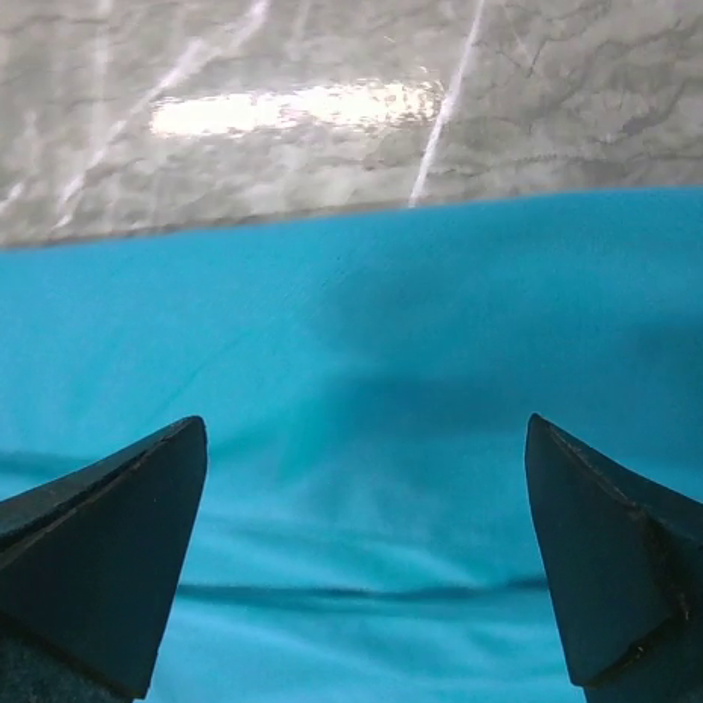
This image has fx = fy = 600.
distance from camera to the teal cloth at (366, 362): 18.5 centimetres
